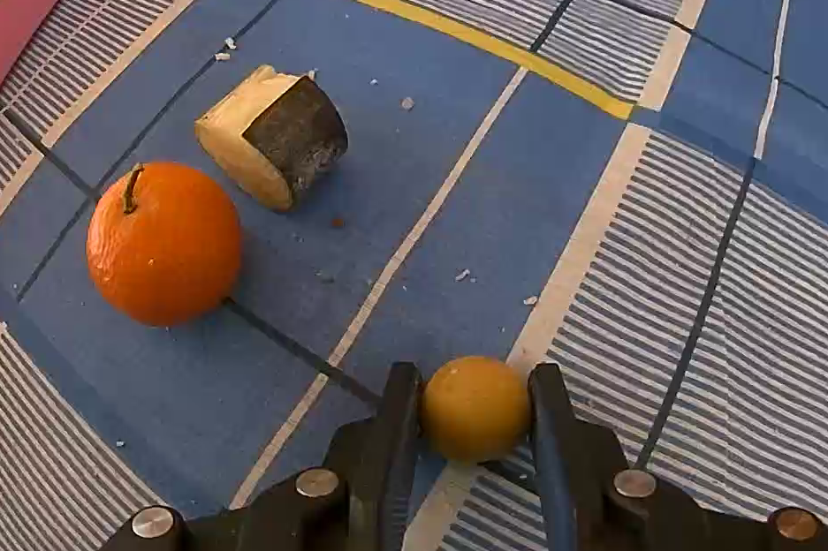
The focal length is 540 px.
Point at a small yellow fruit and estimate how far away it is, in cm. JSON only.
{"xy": [476, 397], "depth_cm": 10.7}
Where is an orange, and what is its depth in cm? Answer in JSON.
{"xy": [163, 237], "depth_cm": 10.3}
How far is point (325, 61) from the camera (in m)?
0.164
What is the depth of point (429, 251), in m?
0.138
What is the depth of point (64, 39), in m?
0.167
